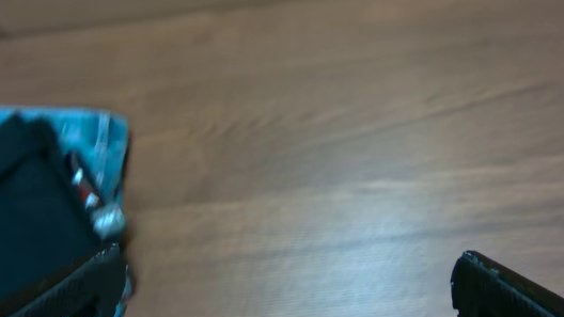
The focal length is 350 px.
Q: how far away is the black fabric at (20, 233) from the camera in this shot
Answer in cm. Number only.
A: 32.2
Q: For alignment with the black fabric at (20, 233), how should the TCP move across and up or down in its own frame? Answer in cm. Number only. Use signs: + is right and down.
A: (-25.3, 14.6)
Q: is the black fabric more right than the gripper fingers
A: no
